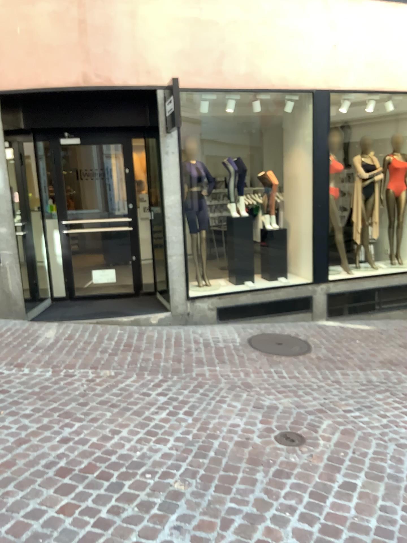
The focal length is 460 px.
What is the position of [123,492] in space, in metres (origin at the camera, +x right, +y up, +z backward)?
(-0.41, -1.11, -2.28)

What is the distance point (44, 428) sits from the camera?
9.56ft

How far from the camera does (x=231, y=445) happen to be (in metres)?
2.81

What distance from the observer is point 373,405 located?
354 centimetres

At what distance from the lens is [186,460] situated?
2.61 m

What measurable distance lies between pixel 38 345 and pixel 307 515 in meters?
3.27

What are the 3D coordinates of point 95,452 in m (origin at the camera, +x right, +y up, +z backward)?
(-0.63, -1.06, -2.66)

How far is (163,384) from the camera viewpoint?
12.5 feet

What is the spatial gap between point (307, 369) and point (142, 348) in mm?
1698

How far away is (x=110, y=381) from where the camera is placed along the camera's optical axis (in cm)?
379

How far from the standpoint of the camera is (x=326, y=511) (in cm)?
220

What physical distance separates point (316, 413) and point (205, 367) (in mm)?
1258

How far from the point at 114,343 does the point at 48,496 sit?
266 centimetres

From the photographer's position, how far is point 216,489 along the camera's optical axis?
2.33 metres

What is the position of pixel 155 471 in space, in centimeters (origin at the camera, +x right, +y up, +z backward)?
(-27, -109, -248)

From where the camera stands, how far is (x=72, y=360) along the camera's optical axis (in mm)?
4234
